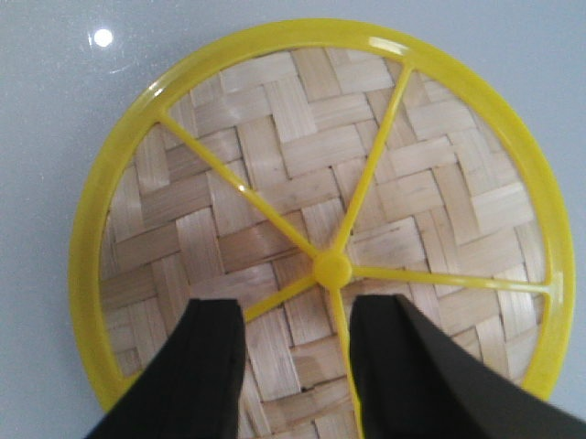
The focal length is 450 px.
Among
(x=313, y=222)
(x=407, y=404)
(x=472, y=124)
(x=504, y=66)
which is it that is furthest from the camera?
(x=504, y=66)

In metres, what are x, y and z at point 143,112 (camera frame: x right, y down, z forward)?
(-0.064, -0.042, 0.197)

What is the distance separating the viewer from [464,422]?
0.229ft

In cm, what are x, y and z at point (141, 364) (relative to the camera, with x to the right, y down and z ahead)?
(-6.0, 6.2, 18.2)

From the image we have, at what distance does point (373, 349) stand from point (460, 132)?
132mm

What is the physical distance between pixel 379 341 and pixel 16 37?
223mm

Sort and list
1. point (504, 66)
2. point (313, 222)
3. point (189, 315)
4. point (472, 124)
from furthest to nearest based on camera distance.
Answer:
point (504, 66), point (472, 124), point (313, 222), point (189, 315)

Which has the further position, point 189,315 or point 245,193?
point 245,193

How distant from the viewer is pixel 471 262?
18.5 cm

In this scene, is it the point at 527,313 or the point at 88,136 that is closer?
the point at 527,313

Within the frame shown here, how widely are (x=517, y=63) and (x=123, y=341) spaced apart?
225mm

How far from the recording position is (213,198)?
7.20 inches

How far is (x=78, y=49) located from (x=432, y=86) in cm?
16.7

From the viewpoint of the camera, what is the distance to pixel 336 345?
0.568ft

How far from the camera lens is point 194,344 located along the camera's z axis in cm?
9.2

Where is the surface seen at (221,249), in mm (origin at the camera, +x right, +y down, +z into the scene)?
(-27, 16, 179)

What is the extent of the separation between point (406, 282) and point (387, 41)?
4.22 inches

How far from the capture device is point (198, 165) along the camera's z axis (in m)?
0.187

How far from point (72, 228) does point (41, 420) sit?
8.8 cm

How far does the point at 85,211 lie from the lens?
0.193m

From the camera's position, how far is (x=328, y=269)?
0.170m

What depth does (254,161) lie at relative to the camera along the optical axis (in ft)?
0.606

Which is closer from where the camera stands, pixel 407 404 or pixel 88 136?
pixel 407 404
